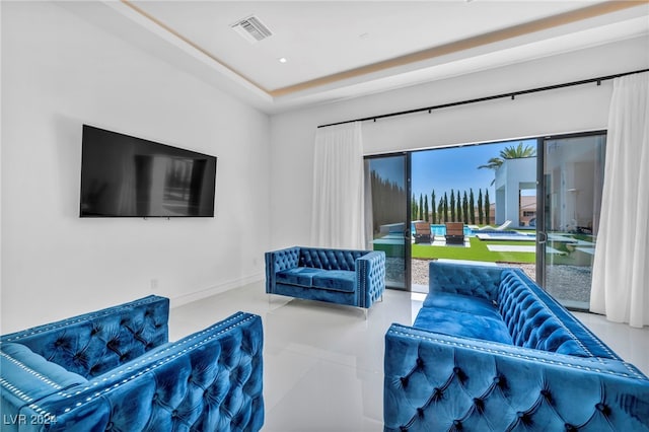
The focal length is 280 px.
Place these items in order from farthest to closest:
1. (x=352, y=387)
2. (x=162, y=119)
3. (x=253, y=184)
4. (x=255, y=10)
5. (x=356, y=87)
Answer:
(x=253, y=184), (x=356, y=87), (x=162, y=119), (x=255, y=10), (x=352, y=387)

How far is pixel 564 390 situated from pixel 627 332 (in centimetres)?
321

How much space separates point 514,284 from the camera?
7.70 feet

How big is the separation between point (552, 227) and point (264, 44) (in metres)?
4.56

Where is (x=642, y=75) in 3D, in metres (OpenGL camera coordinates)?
(3.62, 1.60, -3.19)

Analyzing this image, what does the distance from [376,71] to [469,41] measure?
124cm

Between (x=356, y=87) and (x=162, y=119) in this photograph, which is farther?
(x=356, y=87)

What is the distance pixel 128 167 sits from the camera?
10.7 feet

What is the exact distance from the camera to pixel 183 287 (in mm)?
4055

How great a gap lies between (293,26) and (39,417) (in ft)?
12.4

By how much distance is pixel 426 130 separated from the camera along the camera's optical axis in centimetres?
442

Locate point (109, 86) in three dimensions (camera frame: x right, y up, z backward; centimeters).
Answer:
(-248, 149, -322)

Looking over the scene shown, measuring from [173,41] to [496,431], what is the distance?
178 inches

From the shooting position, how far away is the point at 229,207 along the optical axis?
4.87m

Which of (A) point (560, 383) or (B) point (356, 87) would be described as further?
(B) point (356, 87)

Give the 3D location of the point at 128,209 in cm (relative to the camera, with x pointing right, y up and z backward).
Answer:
(-230, 8, -328)

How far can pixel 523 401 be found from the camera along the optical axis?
112cm

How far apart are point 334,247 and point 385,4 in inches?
139

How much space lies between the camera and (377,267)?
12.7 feet

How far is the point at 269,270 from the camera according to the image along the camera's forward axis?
4.12 m

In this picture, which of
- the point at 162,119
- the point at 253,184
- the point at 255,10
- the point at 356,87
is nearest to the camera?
the point at 255,10

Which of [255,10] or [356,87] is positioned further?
[356,87]

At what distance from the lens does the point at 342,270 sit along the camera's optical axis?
434 cm
